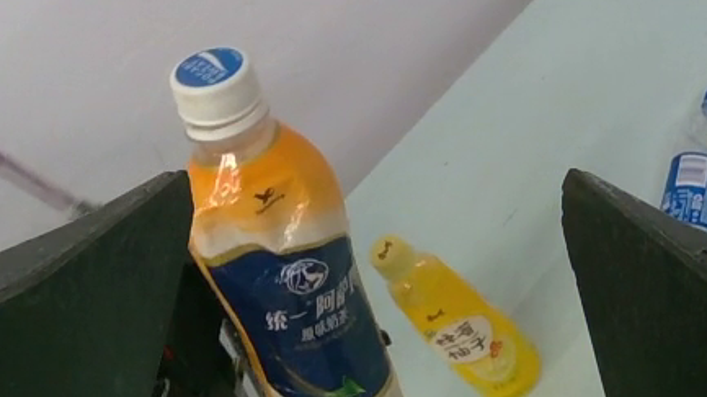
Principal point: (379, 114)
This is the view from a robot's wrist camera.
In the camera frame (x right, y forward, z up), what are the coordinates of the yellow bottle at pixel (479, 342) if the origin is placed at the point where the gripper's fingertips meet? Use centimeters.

(8.2, 36.5, -16.8)

